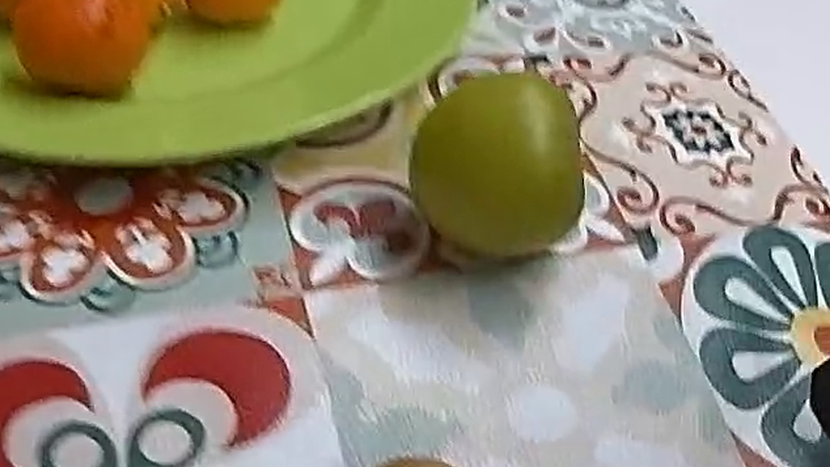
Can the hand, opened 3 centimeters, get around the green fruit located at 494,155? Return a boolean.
False
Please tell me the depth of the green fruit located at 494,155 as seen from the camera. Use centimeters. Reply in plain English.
The estimated depth of the green fruit located at 494,155 from the camera is 18.5 centimeters.
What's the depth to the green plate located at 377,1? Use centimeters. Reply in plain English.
From the lens, the green plate located at 377,1 is about 26.9 centimeters away.
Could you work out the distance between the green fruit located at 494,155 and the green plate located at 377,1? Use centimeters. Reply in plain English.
Straight-line distance, the green fruit located at 494,155 to the green plate located at 377,1: 11.3 centimeters.
